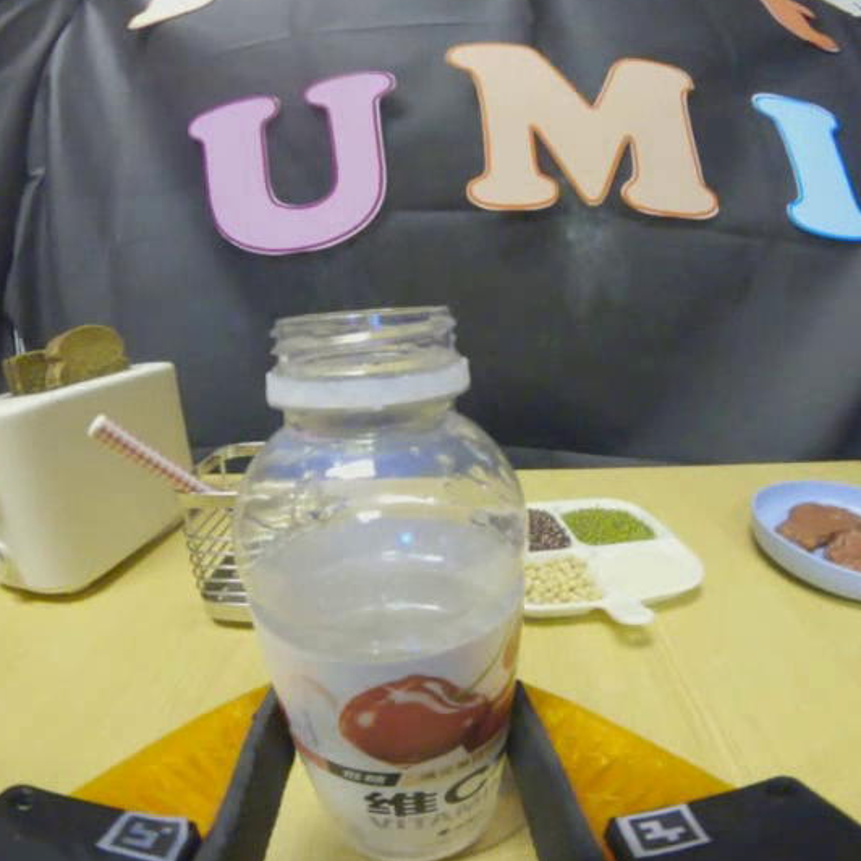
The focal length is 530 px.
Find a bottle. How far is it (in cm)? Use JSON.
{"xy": [376, 494], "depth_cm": 9.5}
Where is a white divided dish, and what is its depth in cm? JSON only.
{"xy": [643, 570], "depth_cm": 32.3}
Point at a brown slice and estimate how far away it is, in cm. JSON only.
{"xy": [816, 521], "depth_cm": 34.2}
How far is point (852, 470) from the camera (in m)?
0.48
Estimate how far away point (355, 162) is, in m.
0.57
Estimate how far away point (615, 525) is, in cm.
39.0
